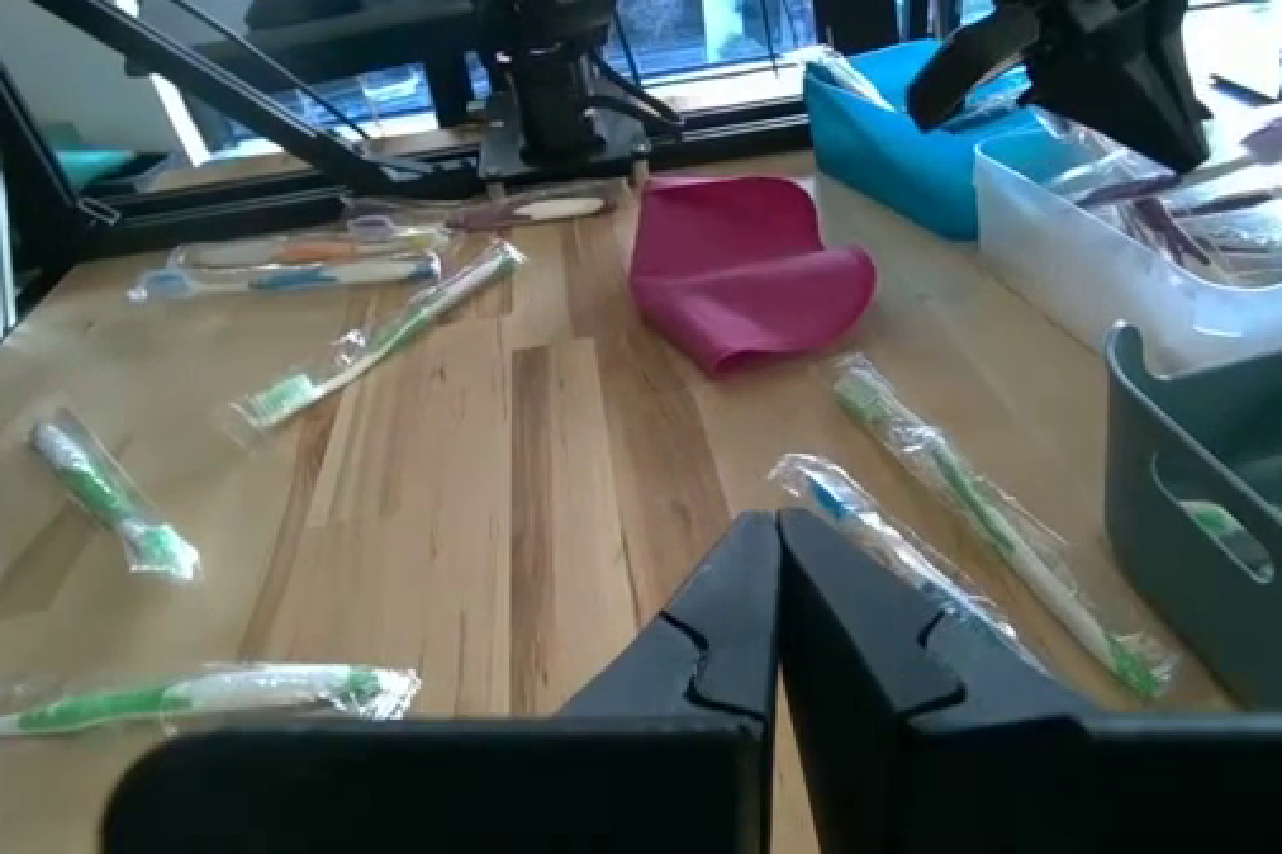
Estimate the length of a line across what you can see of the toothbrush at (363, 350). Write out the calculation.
Actual size ≈ 18.8 cm
Edge pixels: (246, 422), (521, 254)
Apparent size = √((521 − 246)² + (422 − 254)²) = 322 px
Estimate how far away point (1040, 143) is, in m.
0.44
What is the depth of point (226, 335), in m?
0.47
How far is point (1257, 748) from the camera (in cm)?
3.4
